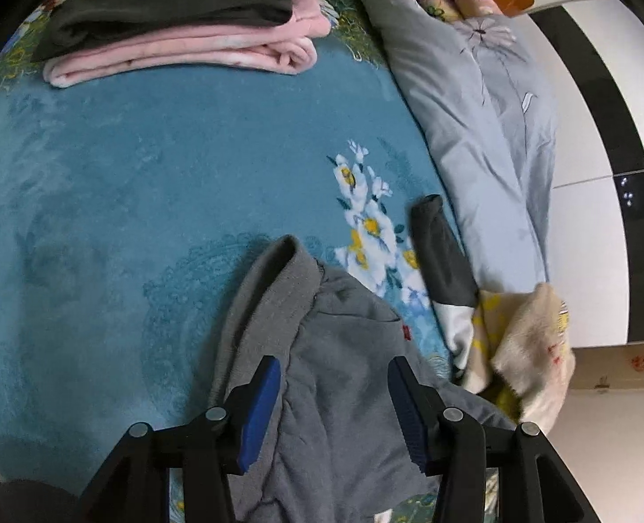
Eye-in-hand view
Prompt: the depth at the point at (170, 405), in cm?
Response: 15.7 centimeters

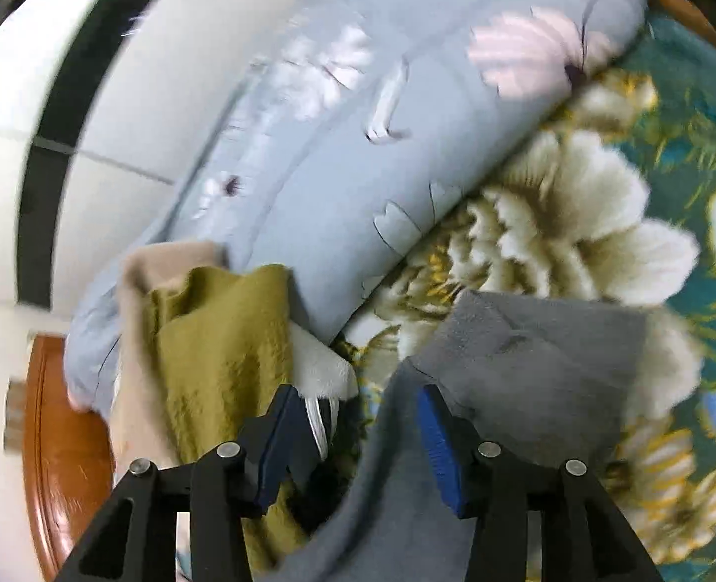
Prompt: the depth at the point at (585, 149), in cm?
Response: 15.8 centimeters

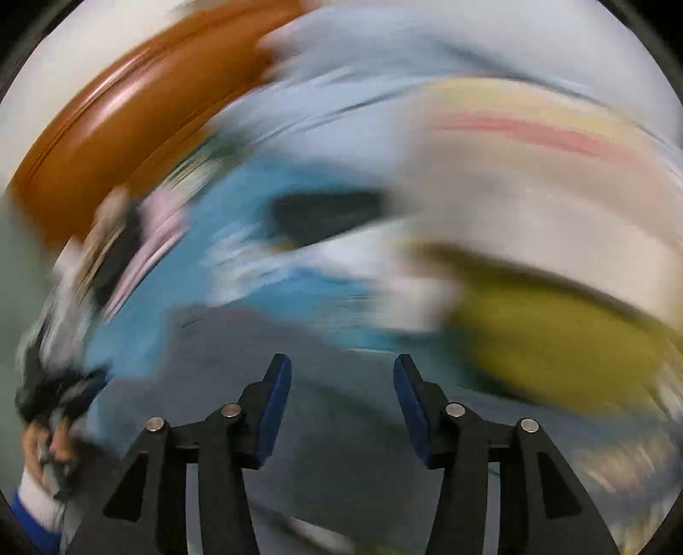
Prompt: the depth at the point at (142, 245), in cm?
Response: 44.0 centimeters

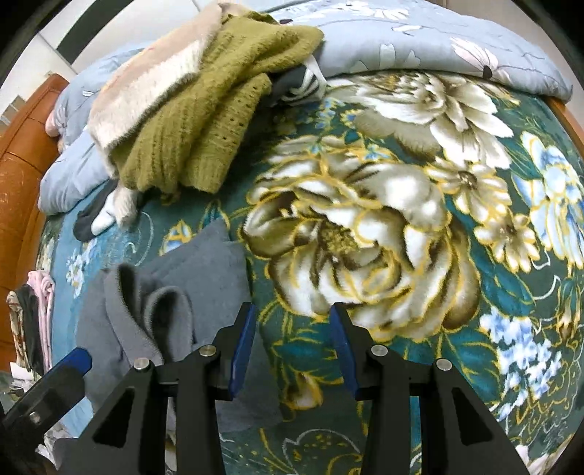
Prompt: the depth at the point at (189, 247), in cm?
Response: 20.1 centimeters

